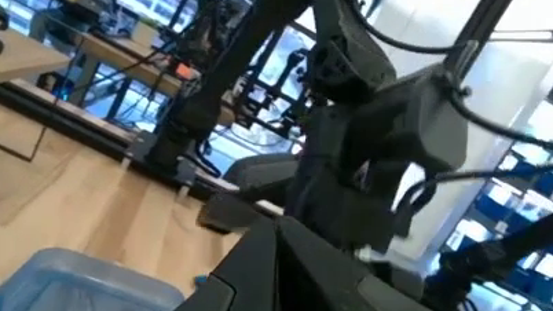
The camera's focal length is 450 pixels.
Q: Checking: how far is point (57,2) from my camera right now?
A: Approx. 349.0cm
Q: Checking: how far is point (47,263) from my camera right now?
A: Approx. 37.4cm
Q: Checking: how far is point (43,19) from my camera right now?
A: Approx. 328.8cm
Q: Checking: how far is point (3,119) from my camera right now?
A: Approx. 62.6cm
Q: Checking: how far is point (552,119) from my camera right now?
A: Approx. 454.2cm
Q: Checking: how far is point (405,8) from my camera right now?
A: Approx. 439.6cm
